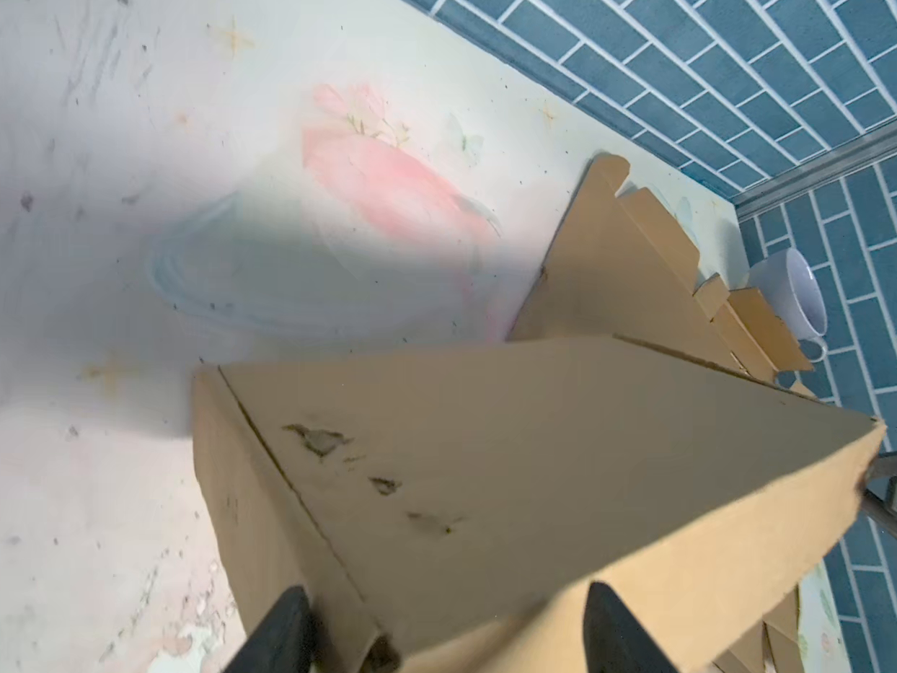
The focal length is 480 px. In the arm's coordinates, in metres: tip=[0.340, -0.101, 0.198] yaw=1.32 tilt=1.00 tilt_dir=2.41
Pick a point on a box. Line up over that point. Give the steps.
Box: at (440, 485)
Going straight down, the gripper lands at: (438, 607)
Error right in the picture: about 0.016 m
Error up in the picture: about 0.023 m
Picture right, in the arm's axes = (cos(yaw), sin(yaw)) = (cos(1.32), sin(1.32)) = (0.248, 0.969)
Picture up, in the arm's axes = (-sin(yaw), cos(yaw)) = (-0.969, 0.248)
Move = error right * picture right + error up * picture up = 0.016 * (0.248, 0.969) + 0.023 * (-0.969, 0.248) = (-0.018, 0.021) m
New position = tip + move = (0.340, -0.101) + (-0.018, 0.021) = (0.322, -0.080) m
Length of the move = sqrt((-0.018)^2 + 0.021^2) = 0.028 m
Already lined up (within 0.02 m)? 0.028 >= 0.02, so no
